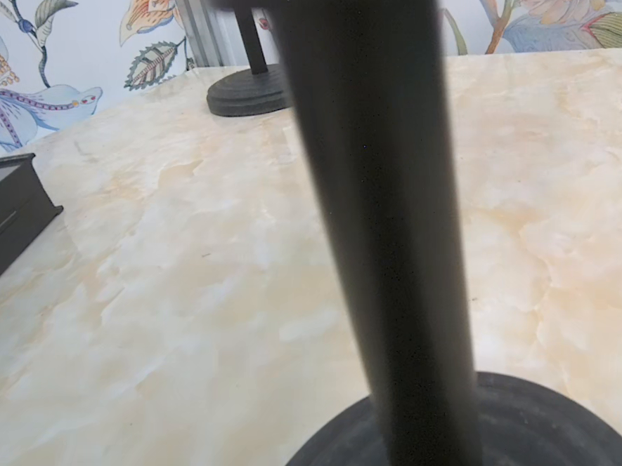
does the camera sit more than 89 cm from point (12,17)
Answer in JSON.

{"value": false}

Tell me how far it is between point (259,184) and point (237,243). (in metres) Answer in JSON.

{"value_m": 0.070}

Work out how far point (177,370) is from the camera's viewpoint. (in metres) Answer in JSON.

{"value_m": 0.209}

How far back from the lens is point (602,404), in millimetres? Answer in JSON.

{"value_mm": 138}

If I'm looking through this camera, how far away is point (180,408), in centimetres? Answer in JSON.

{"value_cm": 19.2}

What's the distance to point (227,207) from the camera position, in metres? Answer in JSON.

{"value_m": 0.321}

